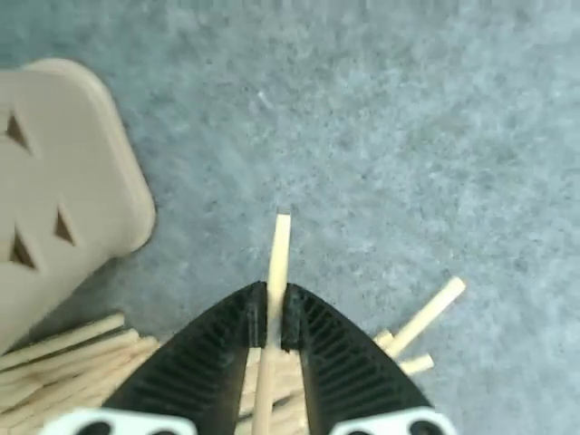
Quick one: depth of the point at [323, 194] in m?
Answer: 0.147 m
Quick one: depth of the point at [316, 120] in m?
Answer: 0.139 m
Quick one: depth of the point at [517, 401] in m?
Answer: 0.172 m
Quick one: depth of the point at [92, 375] in m?
Answer: 0.172 m
Quick one: depth of the point at [217, 226] in m?
Answer: 0.154 m
Quick one: depth of the point at [140, 408] in m?
Answer: 0.077 m
Distance between the point at [140, 408] and the point at [92, 375] please
Measure in m.
Answer: 0.115 m
Give the 3D distance separating the point at [363, 98] and the point at [316, 120]. Measure in m.
Answer: 0.017 m
